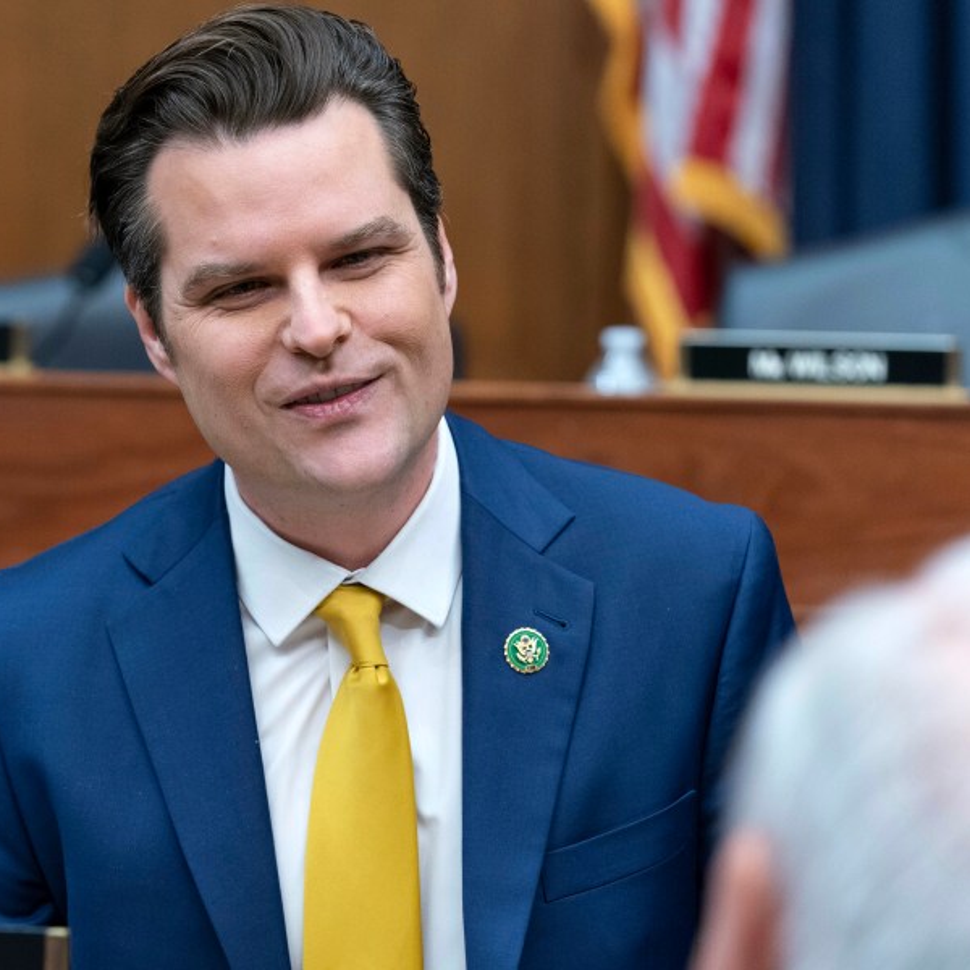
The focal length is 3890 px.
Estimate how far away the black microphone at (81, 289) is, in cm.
609.4
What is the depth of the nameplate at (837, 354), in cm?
499.6
